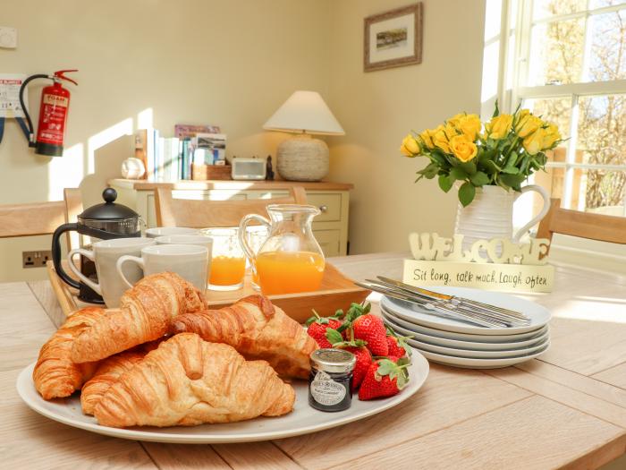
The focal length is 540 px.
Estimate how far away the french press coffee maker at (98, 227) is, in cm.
96.2
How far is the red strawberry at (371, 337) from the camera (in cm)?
63.4
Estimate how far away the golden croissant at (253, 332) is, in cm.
60.3
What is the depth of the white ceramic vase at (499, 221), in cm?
129.7
